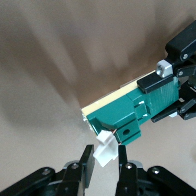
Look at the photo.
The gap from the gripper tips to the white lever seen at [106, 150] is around 18 mm.
